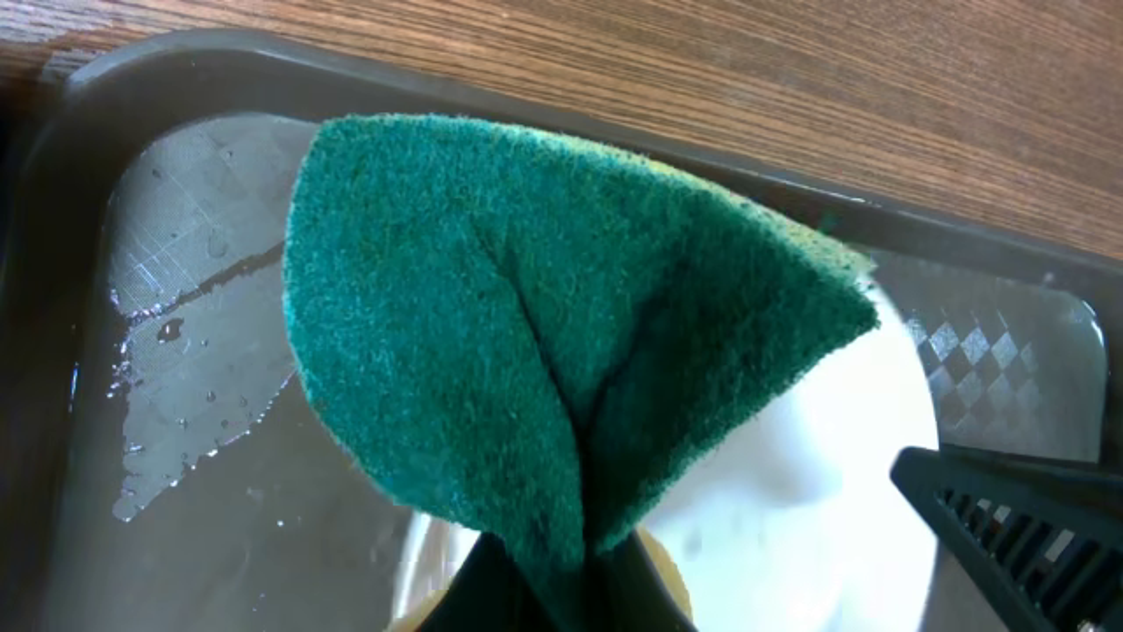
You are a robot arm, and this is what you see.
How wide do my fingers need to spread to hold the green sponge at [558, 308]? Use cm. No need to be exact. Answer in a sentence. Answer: The real-world width of the green sponge at [558, 308] is close to 7cm.
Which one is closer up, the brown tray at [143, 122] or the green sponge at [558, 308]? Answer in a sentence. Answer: For the brown tray at [143, 122] versus the green sponge at [558, 308], closer to the camera is the green sponge.
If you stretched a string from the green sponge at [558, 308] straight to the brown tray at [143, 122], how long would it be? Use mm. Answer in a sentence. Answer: The distance of the green sponge at [558, 308] from the brown tray at [143, 122] is about 127mm.
